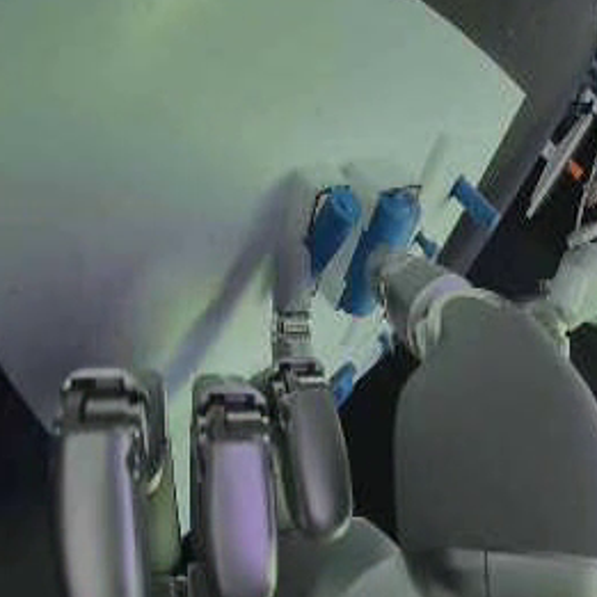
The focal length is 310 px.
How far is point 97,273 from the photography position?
0.09 m

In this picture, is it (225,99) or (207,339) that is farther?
(207,339)

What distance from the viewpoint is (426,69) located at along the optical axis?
130mm

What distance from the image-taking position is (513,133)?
0.940ft

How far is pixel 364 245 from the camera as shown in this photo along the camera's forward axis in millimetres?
148

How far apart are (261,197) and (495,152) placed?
11.56 inches

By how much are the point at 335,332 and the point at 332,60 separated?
190 millimetres

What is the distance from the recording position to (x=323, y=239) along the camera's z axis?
12.3cm

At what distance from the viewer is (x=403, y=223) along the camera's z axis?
138 mm

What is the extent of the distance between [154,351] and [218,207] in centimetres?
5.5

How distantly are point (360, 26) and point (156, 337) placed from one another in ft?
0.40

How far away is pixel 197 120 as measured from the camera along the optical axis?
0.08 meters

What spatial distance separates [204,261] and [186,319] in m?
0.02

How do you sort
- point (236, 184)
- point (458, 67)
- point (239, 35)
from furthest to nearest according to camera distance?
point (458, 67) > point (236, 184) > point (239, 35)

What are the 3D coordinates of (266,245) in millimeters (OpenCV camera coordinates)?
(-14, -18, 135)

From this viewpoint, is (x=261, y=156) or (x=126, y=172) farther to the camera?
(x=261, y=156)

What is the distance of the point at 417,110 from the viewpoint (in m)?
0.15

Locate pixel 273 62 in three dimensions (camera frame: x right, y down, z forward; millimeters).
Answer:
(-9, -58, 87)

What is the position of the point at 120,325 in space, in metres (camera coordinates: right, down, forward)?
(-0.064, 0.006, 0.101)

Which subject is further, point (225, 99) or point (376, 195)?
point (376, 195)

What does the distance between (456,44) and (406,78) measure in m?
0.04

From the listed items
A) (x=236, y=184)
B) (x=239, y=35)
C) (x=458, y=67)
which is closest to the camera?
(x=239, y=35)

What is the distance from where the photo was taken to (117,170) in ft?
0.24
